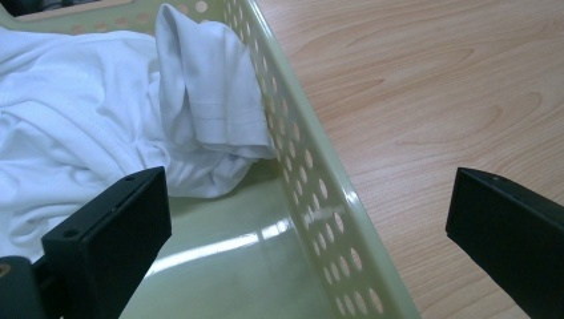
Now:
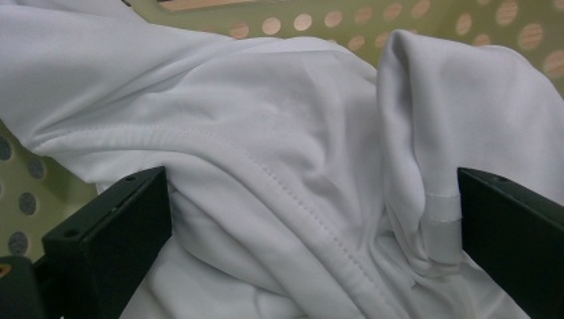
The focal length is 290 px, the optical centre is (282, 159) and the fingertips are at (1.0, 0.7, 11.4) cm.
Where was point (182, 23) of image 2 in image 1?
[33, 28]
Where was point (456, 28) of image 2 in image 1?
[223, 15]
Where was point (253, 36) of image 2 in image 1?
[85, 33]
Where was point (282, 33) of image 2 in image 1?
[107, 29]
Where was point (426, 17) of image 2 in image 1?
[209, 12]
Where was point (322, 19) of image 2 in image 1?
[135, 18]
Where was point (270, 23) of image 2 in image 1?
[99, 23]
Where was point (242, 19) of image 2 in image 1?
[77, 22]
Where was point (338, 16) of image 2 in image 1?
[145, 16]
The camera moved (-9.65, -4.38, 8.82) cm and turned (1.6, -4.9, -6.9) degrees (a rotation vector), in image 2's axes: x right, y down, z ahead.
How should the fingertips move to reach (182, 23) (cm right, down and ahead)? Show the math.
Match in image 1: (33, 28)
Lens distortion: small
Without the rotation = (33, 28) rotated by (-1.6, 4.9, 6.9) degrees = (91, 20)
Shift in x = 91 - 182 = -91 px
Pixels from centre = 91 - 282 = -191 px
Depth = (focal length · move right - pixels from centre · move ahead) / shift = (290 · (-9.65) - (-191) · 8.82) / (-91) = (-2798.5 - (-1684.62)) / (-91) = -1113.88 / (-91) = 12.2 cm
Right of the camera = (x - centre x) · depth / focal length = (182 - 282) · 12.2 / 290 = -4.2 cm
Down from the camera = (y - centre y) · depth / focal length = (23 - 159) · 12.2 / 290 = -5.7 cm
Offset = (right, down, depth) - fingertips = (-4.2, -5.7, 12.2) - (1.0, 0.7, 11.4) = (-5.2, -6.4, 0.8) cm
Would the fingertips close on that exact spot? no
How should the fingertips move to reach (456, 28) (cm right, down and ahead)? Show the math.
Match in image 1: (223, 15)
Lens distortion: small
Without the rotation = (223, 15) rotated by (-1.6, 4.9, 6.9) degrees = (266, 22)
Shift in x = 266 - 456 = -190 px
Pixels from centre = 266 - 282 = -16 px
Depth = (focal length · move right - pixels from centre · move ahead) / shift = (290 · (-9.65) - (-16) · 8.82) / (-190) = (-2798.5 - (-141.12)) / (-190) = -2657.38 / (-190) = 14.0 cm
Right of the camera ≈ 8.6 cm
Down from the camera ≈ -6.4 cm
Offset = (right, down, depth) - fingertips = (8.6, -6.4, 14.0) - (1.0, 0.7, 11.4) = (7.6, -7.1, 2.6) cm
Would the fingertips close on that exact spot? no
